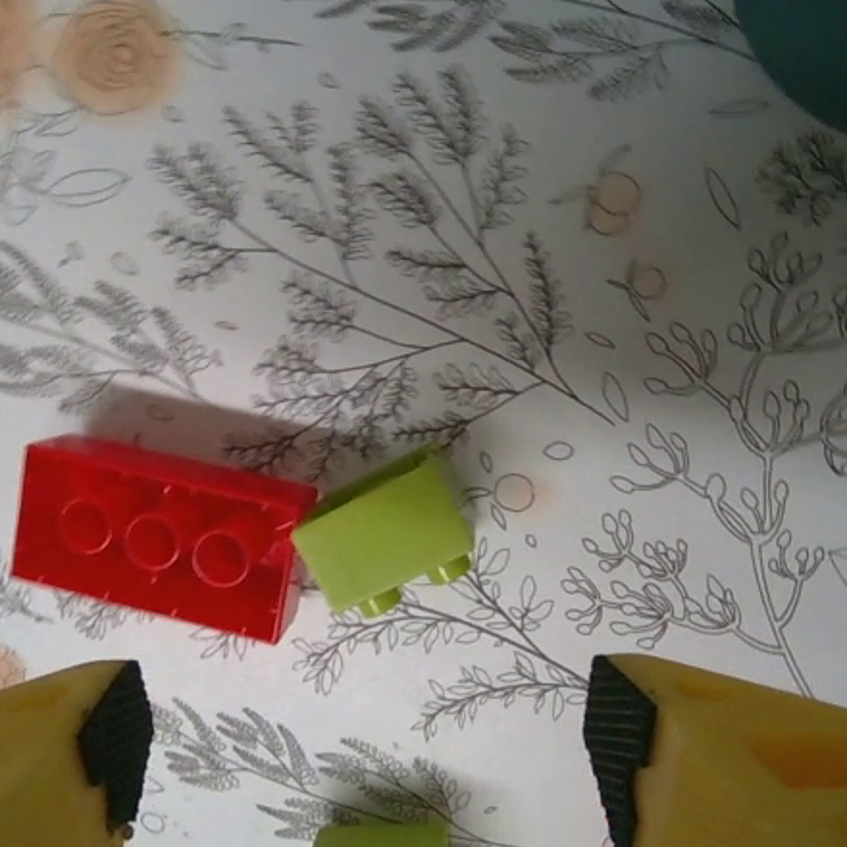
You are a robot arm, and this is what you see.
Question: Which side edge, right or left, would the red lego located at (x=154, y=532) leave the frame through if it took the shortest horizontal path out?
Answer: left

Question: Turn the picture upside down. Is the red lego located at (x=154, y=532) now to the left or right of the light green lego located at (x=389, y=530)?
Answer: right

